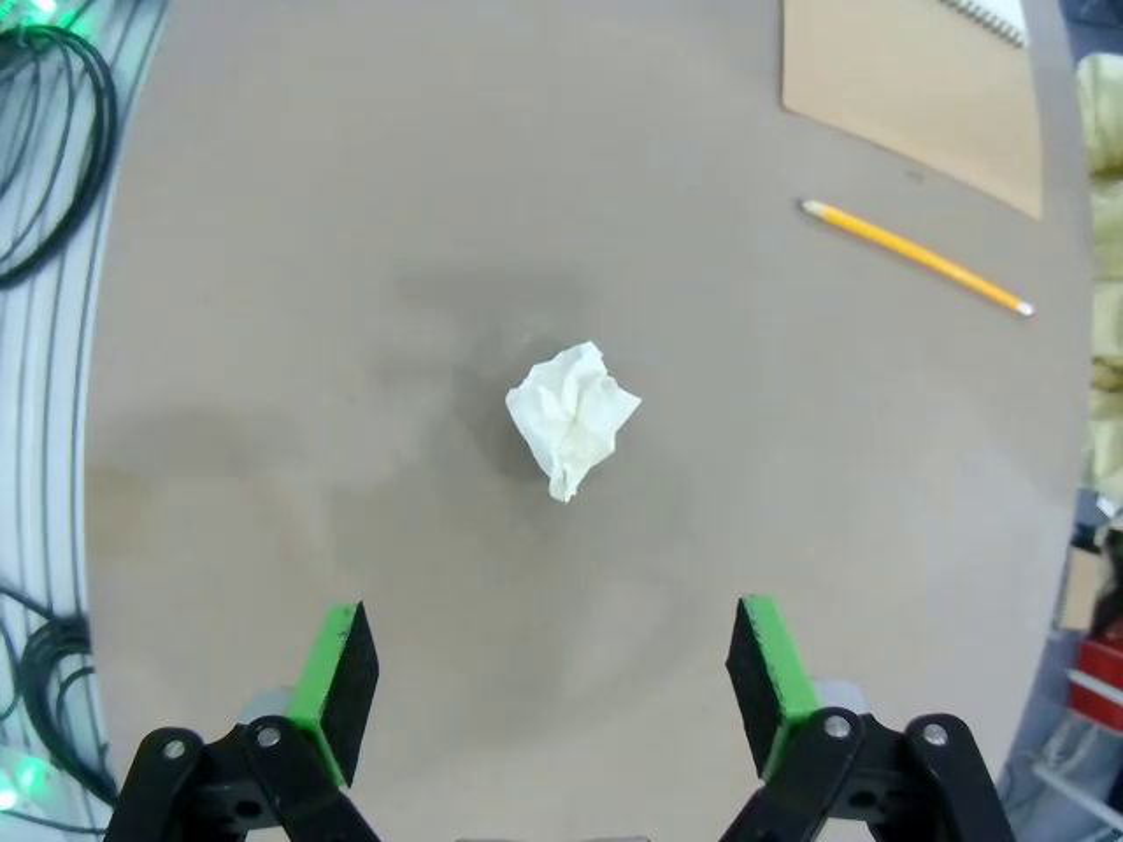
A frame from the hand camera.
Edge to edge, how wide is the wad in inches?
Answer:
2 inches
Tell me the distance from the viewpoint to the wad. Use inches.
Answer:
10 inches
